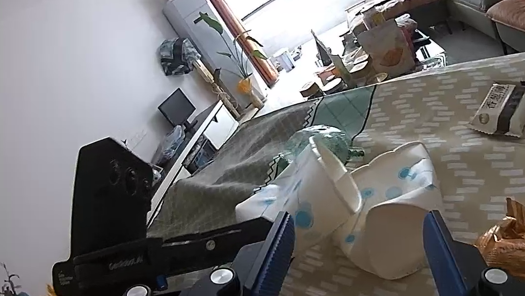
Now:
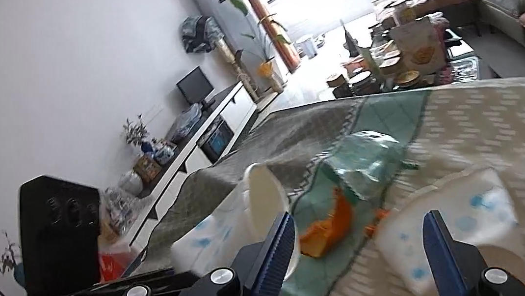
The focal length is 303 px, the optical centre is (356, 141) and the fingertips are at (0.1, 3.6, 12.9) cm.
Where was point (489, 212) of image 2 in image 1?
[412, 180]
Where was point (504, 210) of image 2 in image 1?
[423, 176]
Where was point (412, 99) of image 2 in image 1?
[362, 95]
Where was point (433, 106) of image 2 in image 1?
[380, 98]
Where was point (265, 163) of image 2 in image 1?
[235, 166]
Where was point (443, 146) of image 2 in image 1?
[387, 133]
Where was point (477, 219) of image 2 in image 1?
[402, 187]
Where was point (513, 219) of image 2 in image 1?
[430, 182]
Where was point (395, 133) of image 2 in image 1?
[345, 127]
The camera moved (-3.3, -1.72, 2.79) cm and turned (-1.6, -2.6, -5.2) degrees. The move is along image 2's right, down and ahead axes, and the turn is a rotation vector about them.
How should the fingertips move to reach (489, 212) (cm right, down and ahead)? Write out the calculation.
Same point in image 1: (412, 180)
Lens distortion: too large to triangulate
Depth by eye ≈ 15.0 cm
Right of the camera ≈ 7.2 cm
Down from the camera ≈ 3.8 cm
Offset = (right, down, depth) - fingertips = (7.2, 3.8, 15.0) - (0.1, 3.6, 12.9) = (7.1, 0.2, 2.1) cm
Between the fingers? no
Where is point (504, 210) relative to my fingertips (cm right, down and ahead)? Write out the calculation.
Same point in image 1: (423, 176)
Lens distortion: too large to triangulate
Depth by eye ≈ 14.5 cm
Right of the camera ≈ 7.9 cm
Down from the camera ≈ 3.7 cm
Offset = (right, down, depth) - fingertips = (7.9, 3.7, 14.5) - (0.1, 3.6, 12.9) = (7.8, 0.1, 1.6) cm
Between the fingers? no
